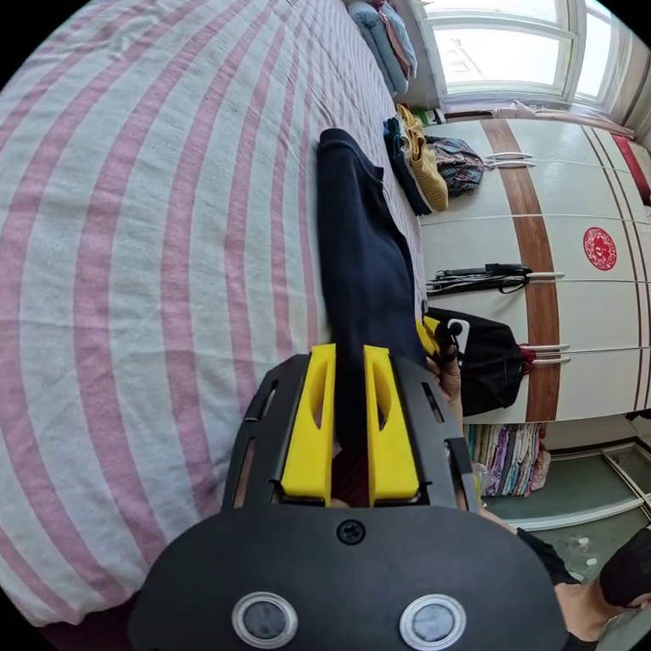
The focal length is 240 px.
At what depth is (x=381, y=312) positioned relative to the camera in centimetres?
29.3

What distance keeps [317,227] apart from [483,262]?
1.744m

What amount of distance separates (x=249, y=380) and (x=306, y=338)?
6.9 centimetres

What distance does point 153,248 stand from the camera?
0.093m

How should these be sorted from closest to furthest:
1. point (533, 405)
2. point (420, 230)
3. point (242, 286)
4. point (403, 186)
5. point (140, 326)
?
1. point (140, 326)
2. point (242, 286)
3. point (403, 186)
4. point (420, 230)
5. point (533, 405)

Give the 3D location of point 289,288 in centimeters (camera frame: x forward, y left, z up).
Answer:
(18.1, 2.8, 2.9)

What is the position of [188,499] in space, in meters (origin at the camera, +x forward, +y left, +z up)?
(0.088, 0.071, -0.085)

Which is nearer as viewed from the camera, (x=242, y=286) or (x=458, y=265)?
(x=242, y=286)

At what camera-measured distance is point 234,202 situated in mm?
138

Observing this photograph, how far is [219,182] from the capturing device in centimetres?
12.8

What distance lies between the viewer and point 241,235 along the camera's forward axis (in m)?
0.144

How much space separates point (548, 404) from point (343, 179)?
2.019m

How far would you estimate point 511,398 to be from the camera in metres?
1.263

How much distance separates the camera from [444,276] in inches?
62.91

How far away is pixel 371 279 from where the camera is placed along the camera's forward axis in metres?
0.262

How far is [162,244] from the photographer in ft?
0.319

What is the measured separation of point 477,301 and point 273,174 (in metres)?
1.753

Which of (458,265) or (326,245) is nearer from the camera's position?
(326,245)

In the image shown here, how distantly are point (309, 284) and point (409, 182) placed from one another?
0.816 m

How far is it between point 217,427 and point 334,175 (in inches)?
9.89

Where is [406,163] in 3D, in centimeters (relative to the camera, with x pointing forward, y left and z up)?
(68.3, -26.5, 55.9)

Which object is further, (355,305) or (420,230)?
(420,230)

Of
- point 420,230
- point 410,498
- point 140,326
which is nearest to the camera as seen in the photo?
point 410,498
